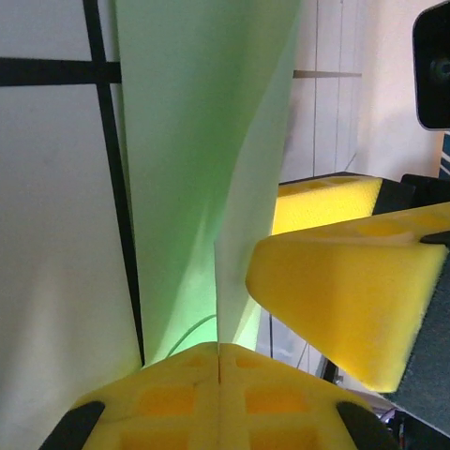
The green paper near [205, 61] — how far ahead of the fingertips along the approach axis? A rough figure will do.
I'd say 39 millimeters.

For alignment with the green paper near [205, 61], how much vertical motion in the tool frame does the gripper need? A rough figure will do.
Move 68 millimeters up.

